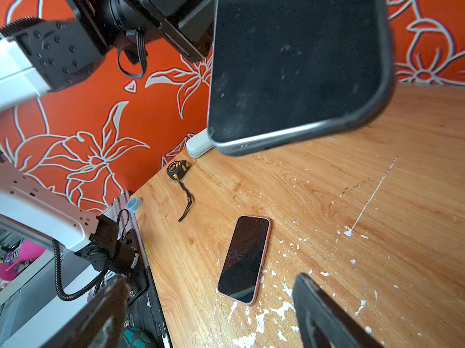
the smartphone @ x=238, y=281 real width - 72 mm.
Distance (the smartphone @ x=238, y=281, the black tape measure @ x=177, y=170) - 372 mm.
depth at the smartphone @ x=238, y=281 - 355 mm.
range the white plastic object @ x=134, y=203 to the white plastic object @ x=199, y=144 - 289 mm.
